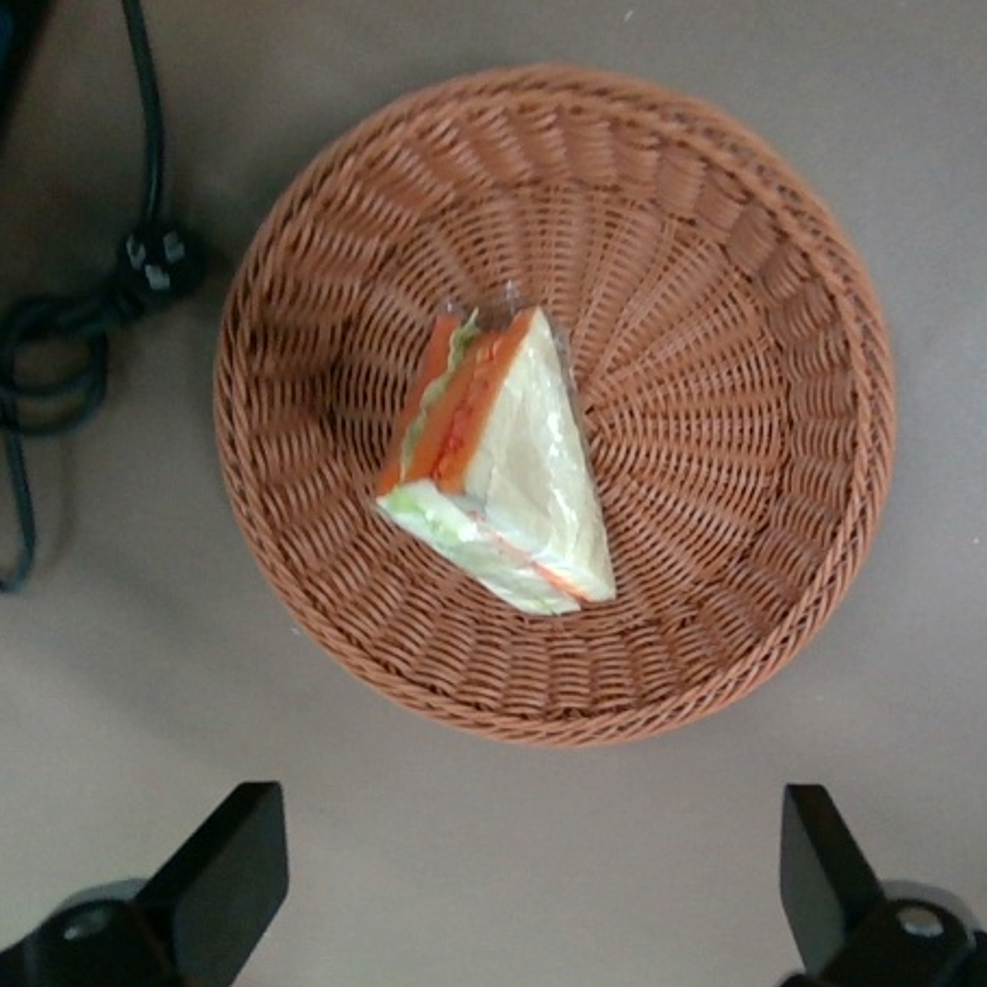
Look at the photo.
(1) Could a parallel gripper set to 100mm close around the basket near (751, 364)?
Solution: no
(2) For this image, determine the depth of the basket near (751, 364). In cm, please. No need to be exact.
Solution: 38
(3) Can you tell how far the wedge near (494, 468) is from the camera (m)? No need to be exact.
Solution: 0.30
